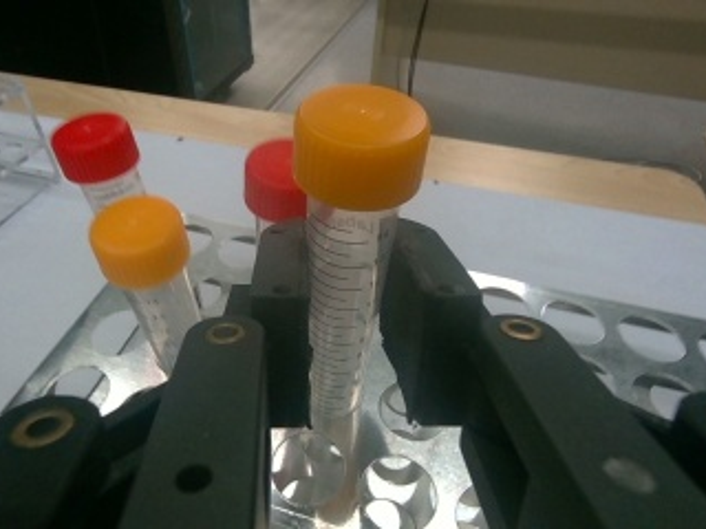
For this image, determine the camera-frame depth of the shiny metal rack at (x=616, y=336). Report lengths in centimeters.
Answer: 16.2 centimeters.
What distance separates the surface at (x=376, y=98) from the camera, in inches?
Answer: 2.8 inches.
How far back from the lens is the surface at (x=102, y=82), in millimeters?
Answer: 1336 millimeters.
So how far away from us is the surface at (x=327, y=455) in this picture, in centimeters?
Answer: 10.9 centimeters.
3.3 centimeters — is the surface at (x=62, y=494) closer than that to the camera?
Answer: No.
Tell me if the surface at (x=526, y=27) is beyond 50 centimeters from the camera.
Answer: Yes.
